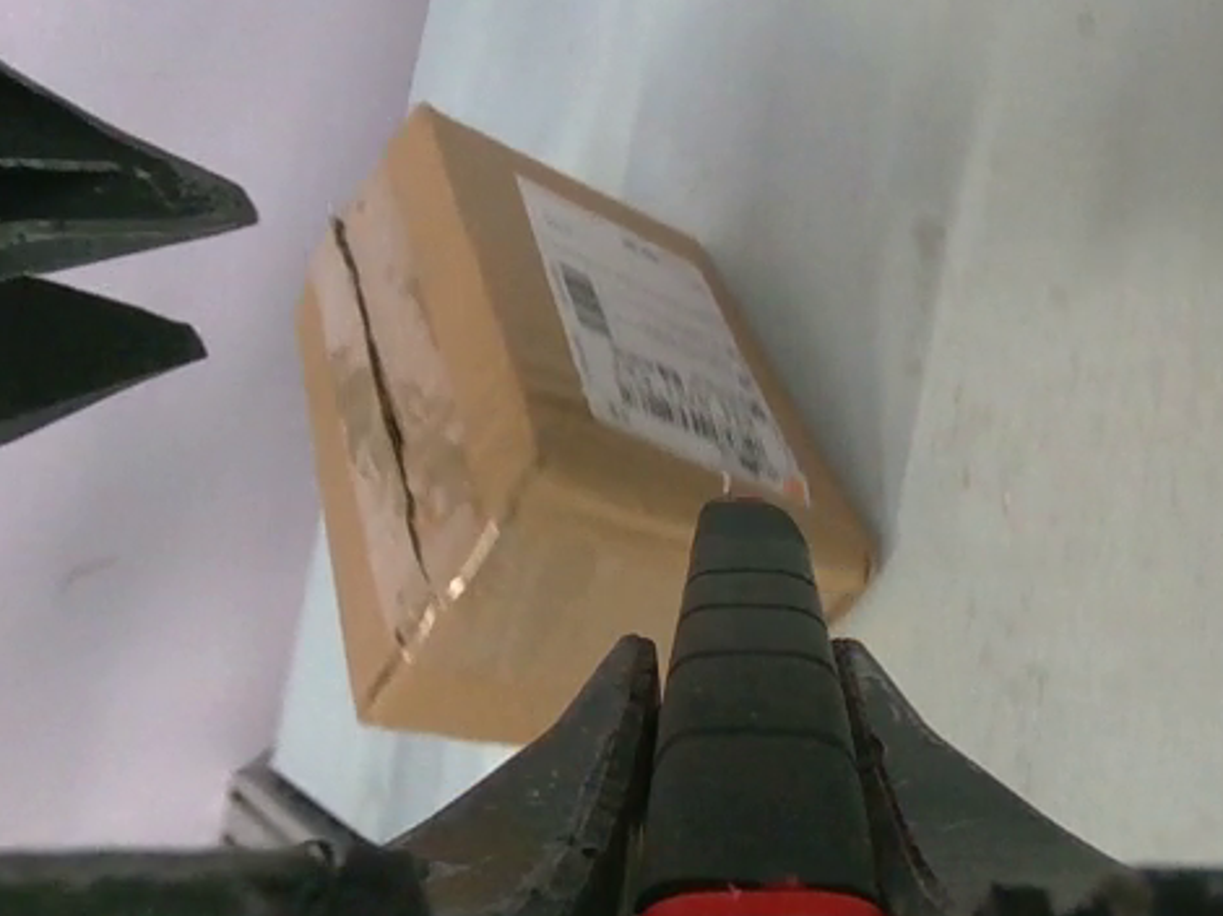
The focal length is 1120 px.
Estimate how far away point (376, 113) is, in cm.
78.5
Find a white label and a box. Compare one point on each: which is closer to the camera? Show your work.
White label: pixel (670, 383), depth ≈ 30.9 cm
Box: pixel (545, 402), depth ≈ 26.4 cm
Comparison: 26.4 < 30.9
Closer: box
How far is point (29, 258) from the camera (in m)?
0.298
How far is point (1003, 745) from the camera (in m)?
0.280
